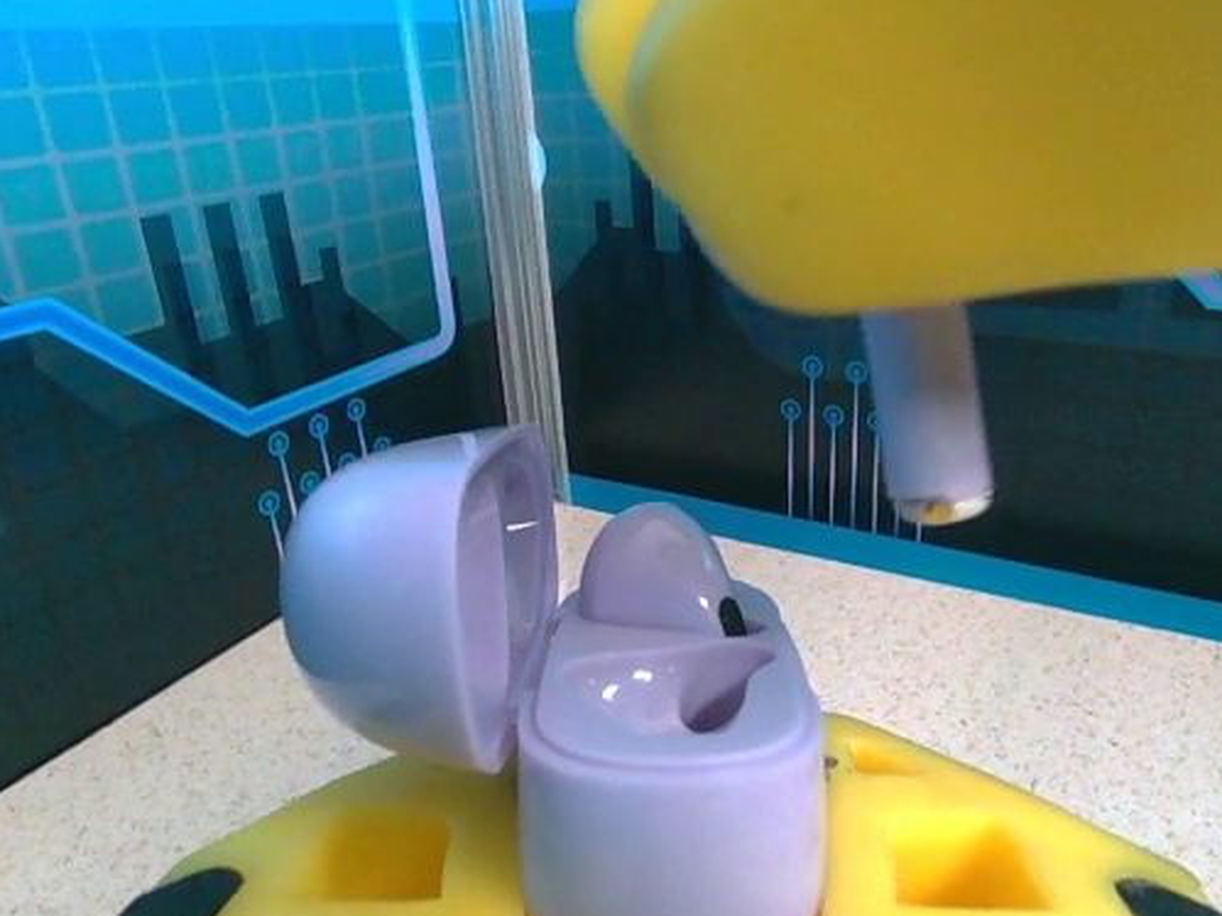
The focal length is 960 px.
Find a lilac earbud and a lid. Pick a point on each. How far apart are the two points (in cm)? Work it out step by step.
Lilac earbud: pixel (652, 564), depth ≈ 7.6 cm
Lid: pixel (419, 571), depth ≈ 5.7 cm
Difference in the image plane ≈ 1.4 cm
Depth difference = 7.6 − 5.7 = 1.9 cm
Straight-line distance = √(difference in the image plane² + depth difference²) = √(1.4² + 1.9²) = 2.4 cm
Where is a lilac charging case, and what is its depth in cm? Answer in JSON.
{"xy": [664, 731], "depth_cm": 6.1}
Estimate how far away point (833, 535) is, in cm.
77.9
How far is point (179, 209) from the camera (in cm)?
59.2
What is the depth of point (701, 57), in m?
0.04
